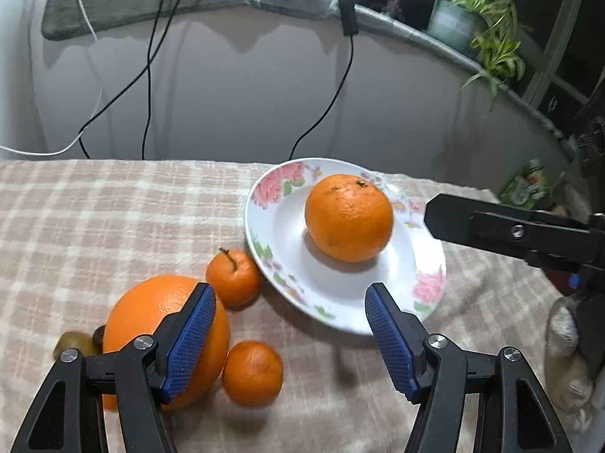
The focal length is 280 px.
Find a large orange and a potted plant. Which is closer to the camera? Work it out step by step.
Large orange: at (349, 214), depth ≈ 18.8 cm
Potted plant: at (465, 13), depth ≈ 33.8 cm
Depths: 18.8 < 33.8
Closer to the camera: large orange
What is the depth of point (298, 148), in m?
0.474
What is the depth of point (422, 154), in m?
0.532
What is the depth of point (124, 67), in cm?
29.8
